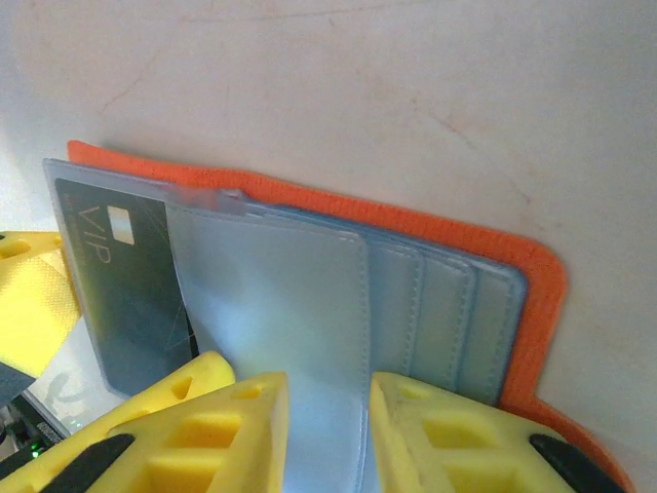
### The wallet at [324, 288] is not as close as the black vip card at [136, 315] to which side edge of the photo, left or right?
left

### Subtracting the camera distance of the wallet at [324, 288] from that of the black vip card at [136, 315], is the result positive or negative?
positive

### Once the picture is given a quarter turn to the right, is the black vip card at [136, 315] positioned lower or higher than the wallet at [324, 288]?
higher

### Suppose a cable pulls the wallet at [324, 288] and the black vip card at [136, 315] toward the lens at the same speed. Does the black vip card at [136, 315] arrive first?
no

